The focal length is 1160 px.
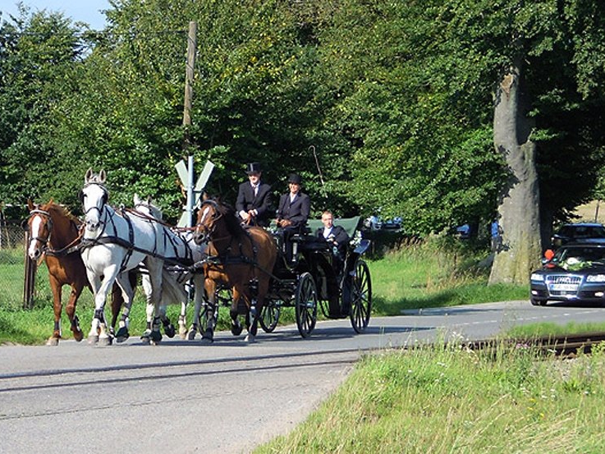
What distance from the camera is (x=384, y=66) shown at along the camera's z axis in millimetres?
50823

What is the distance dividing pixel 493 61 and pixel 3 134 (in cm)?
3101

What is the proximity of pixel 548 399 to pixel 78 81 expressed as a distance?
46.2m

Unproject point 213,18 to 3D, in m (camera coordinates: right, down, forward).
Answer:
(-3.83, -9.01, 49.94)

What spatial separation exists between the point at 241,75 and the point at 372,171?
7855mm

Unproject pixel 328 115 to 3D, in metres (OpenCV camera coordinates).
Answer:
(1.12, -4.78, 49.59)

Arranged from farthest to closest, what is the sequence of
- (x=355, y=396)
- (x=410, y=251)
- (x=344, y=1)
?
(x=344, y=1) → (x=410, y=251) → (x=355, y=396)

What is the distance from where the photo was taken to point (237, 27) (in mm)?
48334

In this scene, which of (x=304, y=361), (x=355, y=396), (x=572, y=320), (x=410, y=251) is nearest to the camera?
(x=355, y=396)

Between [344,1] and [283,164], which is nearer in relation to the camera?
[283,164]

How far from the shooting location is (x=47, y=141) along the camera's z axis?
5572 centimetres

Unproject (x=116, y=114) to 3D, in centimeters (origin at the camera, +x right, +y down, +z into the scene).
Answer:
(-596, -361, 3705)

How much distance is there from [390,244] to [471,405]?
4449 centimetres

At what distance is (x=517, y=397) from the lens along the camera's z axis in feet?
37.7

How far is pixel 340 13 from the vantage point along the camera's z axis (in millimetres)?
59107

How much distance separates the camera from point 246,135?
37.5m

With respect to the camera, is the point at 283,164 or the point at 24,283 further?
the point at 283,164

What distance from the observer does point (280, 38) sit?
163 feet

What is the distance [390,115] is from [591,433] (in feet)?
95.2

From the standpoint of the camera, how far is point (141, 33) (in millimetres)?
49664

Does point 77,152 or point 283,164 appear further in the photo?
point 77,152

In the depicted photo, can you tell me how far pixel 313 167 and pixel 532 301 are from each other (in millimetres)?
13124

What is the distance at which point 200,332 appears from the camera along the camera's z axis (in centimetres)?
1782
